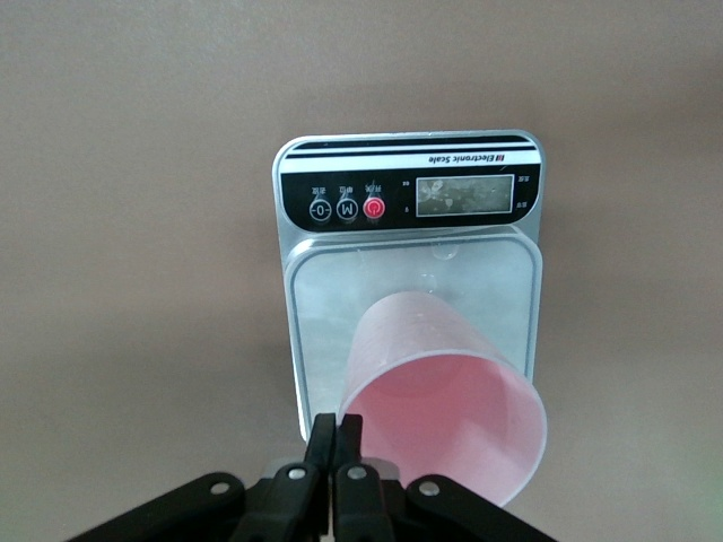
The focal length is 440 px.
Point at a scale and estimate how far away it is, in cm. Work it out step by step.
Pixel: (385, 215)
Edge pixels: (285, 289), (541, 264)
Apparent span = √((541 − 285)² + (289 − 264)²) = 257 px
Actual span ≈ 14.2 cm
Depth = focal length × actual span ÷ apparent span = 440 × 14.2 ÷ 257 = 24.3 cm
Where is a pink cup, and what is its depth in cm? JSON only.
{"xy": [447, 409], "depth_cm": 22.2}
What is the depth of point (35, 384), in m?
0.28
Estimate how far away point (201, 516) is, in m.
0.10
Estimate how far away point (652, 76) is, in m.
0.24
